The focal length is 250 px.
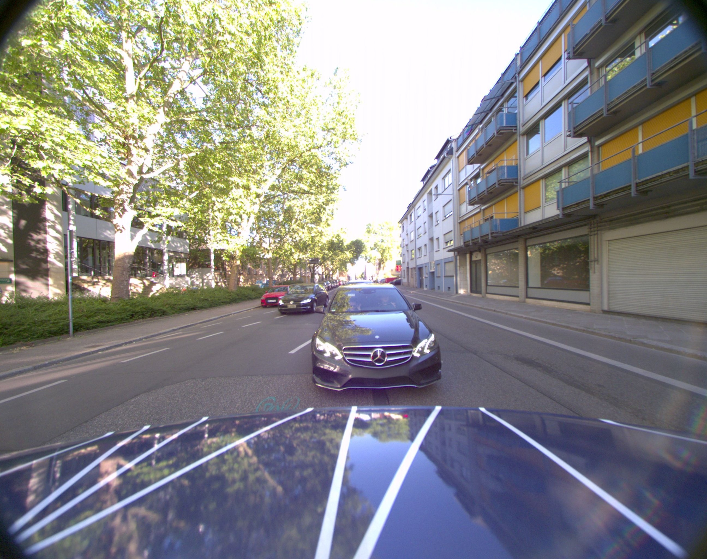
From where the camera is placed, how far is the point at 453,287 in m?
22.6

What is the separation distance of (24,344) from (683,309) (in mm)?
17593

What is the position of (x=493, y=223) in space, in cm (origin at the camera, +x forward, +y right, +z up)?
(1308, 732, 307)

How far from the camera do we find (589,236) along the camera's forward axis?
933 centimetres

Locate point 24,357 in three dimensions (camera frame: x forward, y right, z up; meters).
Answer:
(6.05, -8.05, -1.83)

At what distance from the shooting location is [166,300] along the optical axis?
41.8 ft

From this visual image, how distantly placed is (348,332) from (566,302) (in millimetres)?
11288

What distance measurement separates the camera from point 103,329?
28.0 feet

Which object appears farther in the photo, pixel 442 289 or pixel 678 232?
pixel 442 289

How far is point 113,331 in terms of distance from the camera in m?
8.78

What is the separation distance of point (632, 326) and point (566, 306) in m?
3.16

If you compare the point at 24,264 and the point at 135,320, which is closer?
the point at 135,320

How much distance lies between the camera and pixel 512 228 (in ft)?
42.8

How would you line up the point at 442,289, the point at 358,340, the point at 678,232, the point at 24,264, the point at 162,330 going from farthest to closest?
1. the point at 442,289
2. the point at 24,264
3. the point at 162,330
4. the point at 678,232
5. the point at 358,340

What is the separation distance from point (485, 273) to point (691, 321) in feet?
34.3

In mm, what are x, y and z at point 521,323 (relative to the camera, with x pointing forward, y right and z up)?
(9080, 6106, -1519)

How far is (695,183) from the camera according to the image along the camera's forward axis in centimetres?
528

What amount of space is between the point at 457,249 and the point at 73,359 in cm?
2006

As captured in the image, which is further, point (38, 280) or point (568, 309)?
point (38, 280)

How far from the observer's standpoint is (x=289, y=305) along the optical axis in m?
11.4

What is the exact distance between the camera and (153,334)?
8679 mm

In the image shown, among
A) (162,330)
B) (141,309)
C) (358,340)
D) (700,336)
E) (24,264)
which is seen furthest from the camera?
(24,264)

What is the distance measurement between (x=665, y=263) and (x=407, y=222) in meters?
38.1
